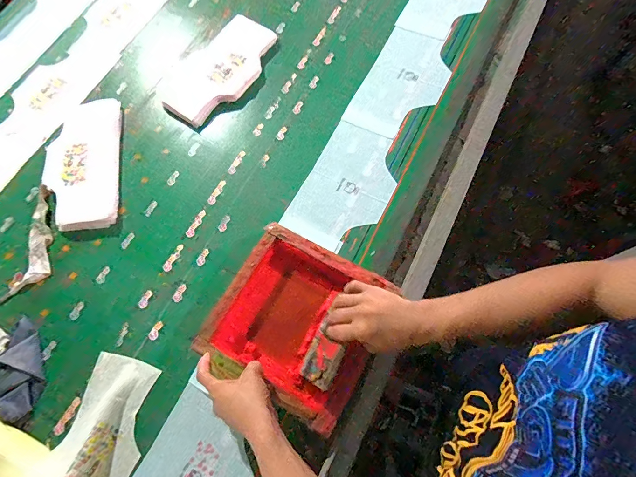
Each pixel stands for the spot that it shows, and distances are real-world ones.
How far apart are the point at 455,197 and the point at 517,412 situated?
41.2 cm

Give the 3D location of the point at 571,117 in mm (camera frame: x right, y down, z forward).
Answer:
(651, -311, 869)

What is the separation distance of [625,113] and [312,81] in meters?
0.745

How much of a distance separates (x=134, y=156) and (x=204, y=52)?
0.964 feet

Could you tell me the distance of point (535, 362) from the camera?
1.082 ft

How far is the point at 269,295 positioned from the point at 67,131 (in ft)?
1.848

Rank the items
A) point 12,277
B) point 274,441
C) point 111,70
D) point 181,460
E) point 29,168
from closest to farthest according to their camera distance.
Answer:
point 274,441 < point 181,460 < point 12,277 < point 29,168 < point 111,70

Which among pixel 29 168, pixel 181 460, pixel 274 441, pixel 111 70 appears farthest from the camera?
pixel 111 70

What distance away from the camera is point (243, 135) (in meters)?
0.722

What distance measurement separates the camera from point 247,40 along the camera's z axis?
776 millimetres

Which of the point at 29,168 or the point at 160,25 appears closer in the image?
the point at 29,168

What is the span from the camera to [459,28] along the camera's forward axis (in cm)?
78.5

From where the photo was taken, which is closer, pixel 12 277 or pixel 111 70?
pixel 12 277

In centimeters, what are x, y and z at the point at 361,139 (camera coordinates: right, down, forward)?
(9.0, -20.5, 70.0)

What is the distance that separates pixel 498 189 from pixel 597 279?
0.691 metres

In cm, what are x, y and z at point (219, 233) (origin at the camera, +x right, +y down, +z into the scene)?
(-19.0, -1.0, 65.4)

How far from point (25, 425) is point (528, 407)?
2.346ft

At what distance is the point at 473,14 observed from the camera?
0.791m

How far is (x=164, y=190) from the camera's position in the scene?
0.695 m

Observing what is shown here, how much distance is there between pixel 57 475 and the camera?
500mm

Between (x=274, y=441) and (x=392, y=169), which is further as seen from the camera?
(x=392, y=169)

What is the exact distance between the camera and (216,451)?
1.729 ft

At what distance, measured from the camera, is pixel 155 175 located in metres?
0.702
